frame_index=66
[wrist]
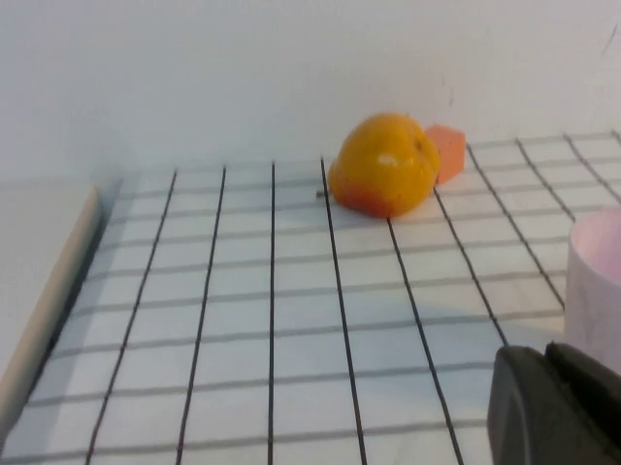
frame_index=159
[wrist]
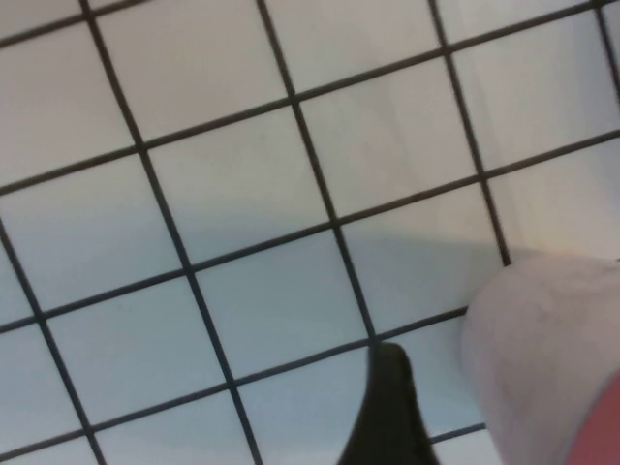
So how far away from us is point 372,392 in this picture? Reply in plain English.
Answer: The depth is 0.094m.
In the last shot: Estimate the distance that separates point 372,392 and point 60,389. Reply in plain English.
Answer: Straight line: 0.139m.
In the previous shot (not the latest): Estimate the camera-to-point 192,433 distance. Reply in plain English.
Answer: About 0.322m.
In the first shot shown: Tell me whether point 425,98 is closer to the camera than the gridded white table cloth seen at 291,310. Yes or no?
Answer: no
